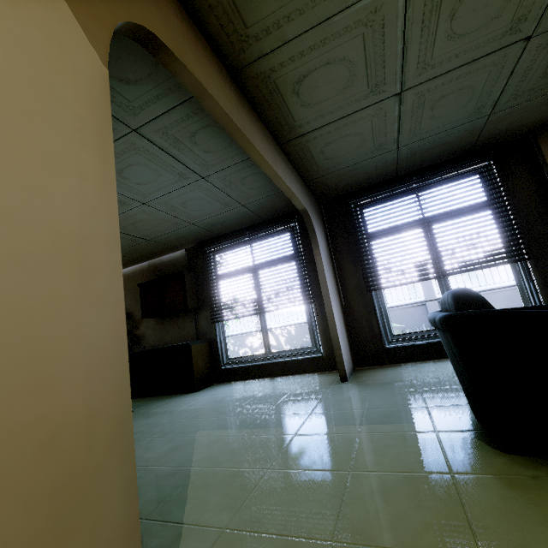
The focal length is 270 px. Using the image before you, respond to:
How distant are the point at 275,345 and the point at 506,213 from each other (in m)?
9.20

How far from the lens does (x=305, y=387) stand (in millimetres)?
3674

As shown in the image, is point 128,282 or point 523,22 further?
point 128,282

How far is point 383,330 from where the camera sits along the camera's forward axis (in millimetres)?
4191

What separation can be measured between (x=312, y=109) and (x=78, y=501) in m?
3.00

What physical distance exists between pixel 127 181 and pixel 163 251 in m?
2.71

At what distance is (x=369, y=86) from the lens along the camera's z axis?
8.14 feet

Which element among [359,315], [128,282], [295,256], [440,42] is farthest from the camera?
[128,282]

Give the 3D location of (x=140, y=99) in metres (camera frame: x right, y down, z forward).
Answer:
(-1.07, -1.40, 2.21)

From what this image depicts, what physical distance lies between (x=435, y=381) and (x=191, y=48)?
11.7 ft

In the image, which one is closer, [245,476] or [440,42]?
[245,476]

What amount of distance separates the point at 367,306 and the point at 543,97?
316 centimetres

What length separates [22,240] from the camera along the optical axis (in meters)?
0.62

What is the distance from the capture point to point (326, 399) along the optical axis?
2.96m

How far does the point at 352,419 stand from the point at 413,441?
59 cm

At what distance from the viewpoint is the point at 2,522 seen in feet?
1.60

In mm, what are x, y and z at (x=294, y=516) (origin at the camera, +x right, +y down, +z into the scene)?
(95, 1105, 1247)

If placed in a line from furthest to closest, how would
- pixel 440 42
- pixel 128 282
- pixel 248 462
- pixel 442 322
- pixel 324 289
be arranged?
pixel 128 282 > pixel 324 289 > pixel 440 42 > pixel 248 462 > pixel 442 322

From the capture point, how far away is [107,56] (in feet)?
3.23

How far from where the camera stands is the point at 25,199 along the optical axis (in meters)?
0.64

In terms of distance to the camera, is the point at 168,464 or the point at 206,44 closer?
the point at 206,44

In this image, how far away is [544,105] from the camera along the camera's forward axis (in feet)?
10.5

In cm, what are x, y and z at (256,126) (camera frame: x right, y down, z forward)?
(-16, -133, 246)
